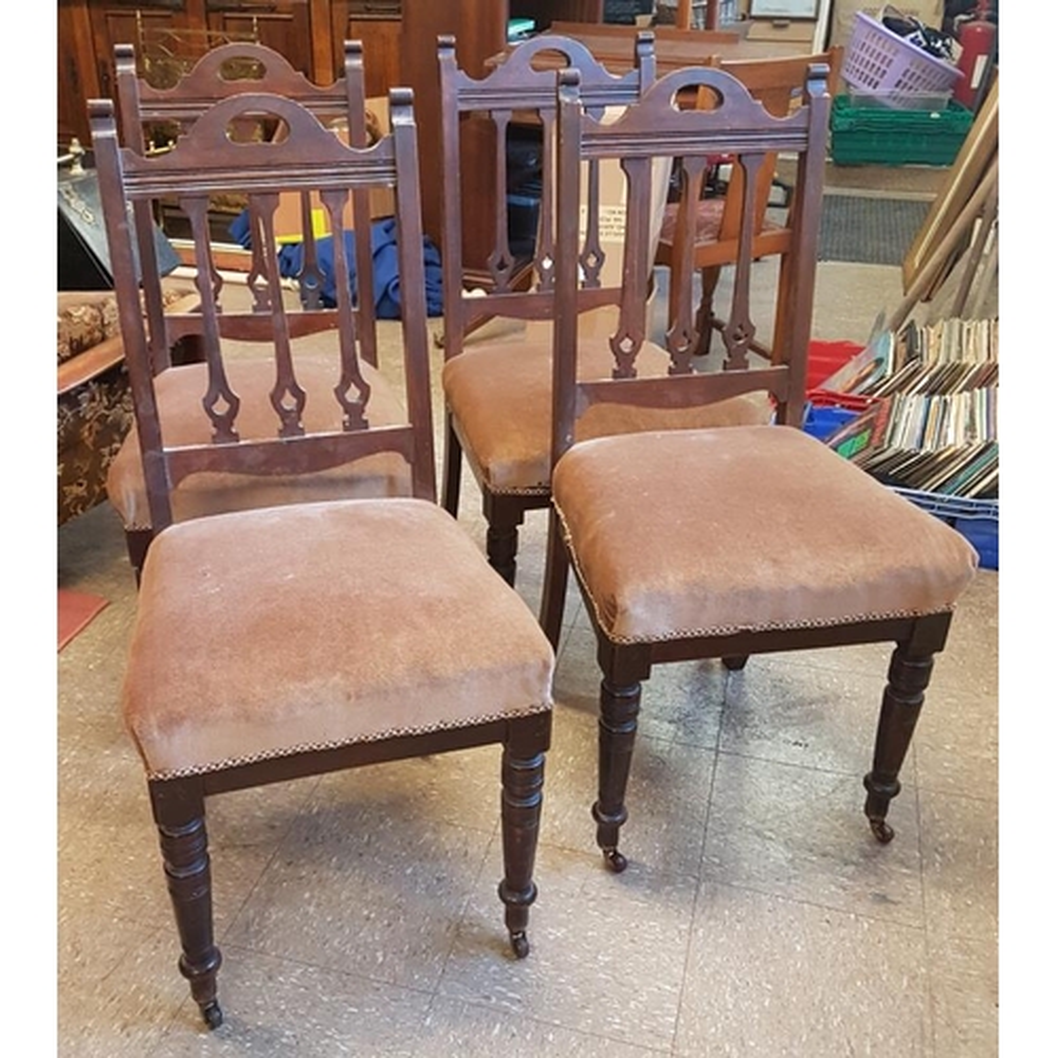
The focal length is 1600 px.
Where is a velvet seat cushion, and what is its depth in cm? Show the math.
Location: (322, 635)
Edge pixels: (132, 652), (530, 614)
Size in the image = sqrt((530 - 132)^2 + (652 - 614)^2) = 400 px
Actual size: about 51.1 cm
Depth = focal length * actual size / size in the image = 1600 * 51.1 / 400 = 204.4 cm
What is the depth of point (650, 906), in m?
2.30
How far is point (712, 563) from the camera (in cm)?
215.9
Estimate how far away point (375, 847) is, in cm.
237.3
